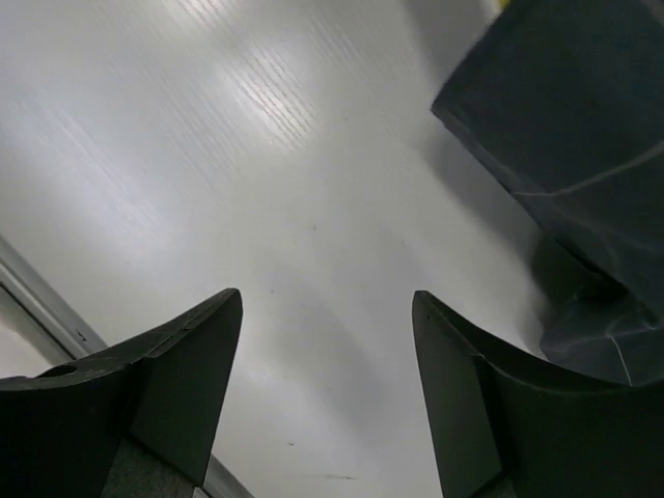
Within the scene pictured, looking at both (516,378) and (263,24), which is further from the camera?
(263,24)

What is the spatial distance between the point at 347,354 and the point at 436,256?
0.111 meters

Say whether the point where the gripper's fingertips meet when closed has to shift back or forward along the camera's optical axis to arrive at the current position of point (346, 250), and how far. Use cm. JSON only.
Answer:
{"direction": "forward", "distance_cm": 17.8}

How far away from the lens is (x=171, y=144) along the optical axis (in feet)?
0.998

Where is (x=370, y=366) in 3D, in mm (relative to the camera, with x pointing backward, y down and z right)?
(-348, 103, 25)

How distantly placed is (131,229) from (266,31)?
7.12 inches

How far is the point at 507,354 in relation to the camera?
0.284 ft

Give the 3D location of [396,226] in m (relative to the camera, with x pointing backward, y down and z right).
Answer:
(-0.326, -0.015, 0.044)

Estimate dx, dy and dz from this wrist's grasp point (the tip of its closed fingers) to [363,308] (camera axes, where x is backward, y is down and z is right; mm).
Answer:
(-188, 33, 24)

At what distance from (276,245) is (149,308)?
115 millimetres

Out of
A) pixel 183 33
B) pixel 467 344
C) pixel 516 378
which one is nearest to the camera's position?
pixel 516 378

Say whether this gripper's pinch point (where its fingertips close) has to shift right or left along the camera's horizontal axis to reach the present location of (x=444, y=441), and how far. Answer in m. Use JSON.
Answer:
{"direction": "right", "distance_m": 0.033}

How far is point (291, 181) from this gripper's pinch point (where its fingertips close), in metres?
0.182

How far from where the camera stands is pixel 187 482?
3.85 inches

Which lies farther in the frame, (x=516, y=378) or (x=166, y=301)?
(x=166, y=301)

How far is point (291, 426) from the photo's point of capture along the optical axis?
35.5cm

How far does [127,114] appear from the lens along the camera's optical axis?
29.8cm

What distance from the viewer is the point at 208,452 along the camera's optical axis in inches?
4.48

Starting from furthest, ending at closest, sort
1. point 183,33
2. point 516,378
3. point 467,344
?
point 183,33 > point 467,344 > point 516,378

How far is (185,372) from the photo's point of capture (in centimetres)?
9.6

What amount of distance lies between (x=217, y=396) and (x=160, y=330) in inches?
1.31

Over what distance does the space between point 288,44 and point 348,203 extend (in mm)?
125

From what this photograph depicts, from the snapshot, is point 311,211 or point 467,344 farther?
point 311,211

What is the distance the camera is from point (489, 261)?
0.336m

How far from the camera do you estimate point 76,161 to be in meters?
0.302

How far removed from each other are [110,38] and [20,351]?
252mm

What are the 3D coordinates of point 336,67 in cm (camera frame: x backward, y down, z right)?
(-30.1, -13.2, -0.3)
